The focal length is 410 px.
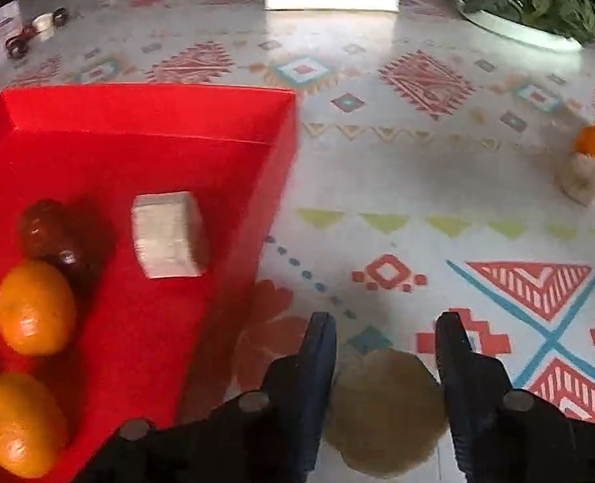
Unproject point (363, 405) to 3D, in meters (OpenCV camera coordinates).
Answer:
(0.015, 0.042, 0.096)

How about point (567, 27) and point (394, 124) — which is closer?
point (394, 124)

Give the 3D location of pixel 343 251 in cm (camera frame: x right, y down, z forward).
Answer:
(1.9, 0.4, 17.1)

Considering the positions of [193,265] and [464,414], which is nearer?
[464,414]

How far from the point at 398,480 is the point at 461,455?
0.049m

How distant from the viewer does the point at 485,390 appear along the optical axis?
0.078m

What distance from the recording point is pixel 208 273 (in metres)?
0.162

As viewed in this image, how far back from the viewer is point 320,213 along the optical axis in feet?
0.609

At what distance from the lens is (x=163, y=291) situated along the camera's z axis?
158 mm

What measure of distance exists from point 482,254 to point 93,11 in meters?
0.549

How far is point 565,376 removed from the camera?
0.125 metres

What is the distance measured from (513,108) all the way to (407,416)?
241 millimetres

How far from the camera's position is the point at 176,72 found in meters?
0.285

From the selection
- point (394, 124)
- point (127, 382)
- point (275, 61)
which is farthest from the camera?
point (275, 61)

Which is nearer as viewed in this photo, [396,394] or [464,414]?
[464,414]

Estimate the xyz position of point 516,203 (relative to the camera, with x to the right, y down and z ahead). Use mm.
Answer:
(112, -19, 185)

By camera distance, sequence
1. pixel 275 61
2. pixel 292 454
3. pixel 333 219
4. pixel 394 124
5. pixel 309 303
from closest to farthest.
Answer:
1. pixel 292 454
2. pixel 309 303
3. pixel 333 219
4. pixel 394 124
5. pixel 275 61

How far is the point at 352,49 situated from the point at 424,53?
0.203ft

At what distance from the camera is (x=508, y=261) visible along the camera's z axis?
0.533ft

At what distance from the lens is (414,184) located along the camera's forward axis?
195 millimetres

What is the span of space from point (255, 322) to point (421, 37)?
0.304m

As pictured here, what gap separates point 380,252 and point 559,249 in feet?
0.292

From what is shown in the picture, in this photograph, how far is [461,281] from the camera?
0.157 m
